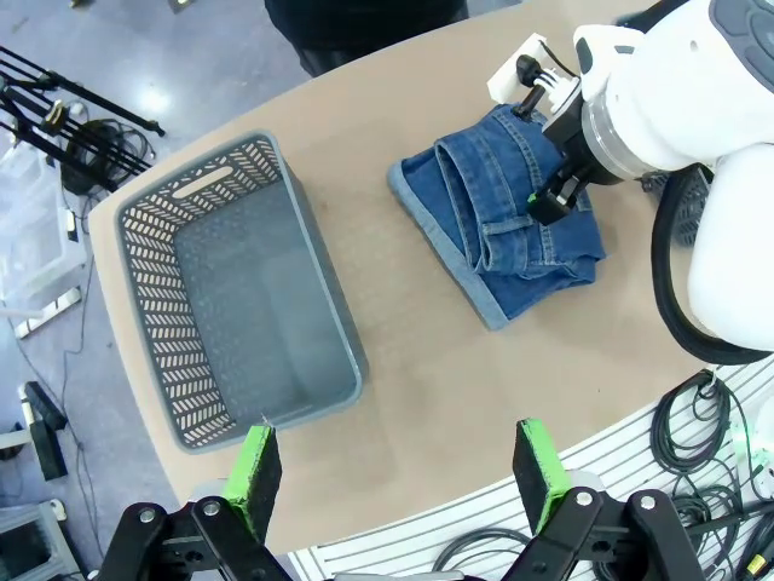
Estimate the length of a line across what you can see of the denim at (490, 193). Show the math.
Physical size ~ 21.6 cm
Endpoints: (454, 134), (552, 294)
Size in pixels = sqrt((552 - 454)**2 + (294 - 134)**2) = 188 px
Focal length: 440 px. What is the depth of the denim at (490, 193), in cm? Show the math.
Distance = focal length * physical size / size in pixels = 440 * 21.6 / 188 = 50.6 cm
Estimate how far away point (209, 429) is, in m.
0.486
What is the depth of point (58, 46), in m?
1.715
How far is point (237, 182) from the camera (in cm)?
51.7
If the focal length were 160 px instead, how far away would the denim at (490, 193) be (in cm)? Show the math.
Distance = focal length * physical size / size in pixels = 160 * 21.6 / 188 = 18.4 cm
